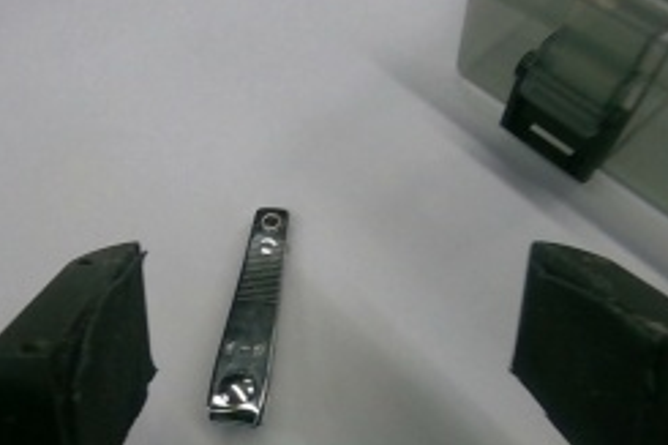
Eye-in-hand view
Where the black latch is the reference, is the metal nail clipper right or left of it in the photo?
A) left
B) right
A

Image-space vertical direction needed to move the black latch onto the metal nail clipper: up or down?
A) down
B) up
A

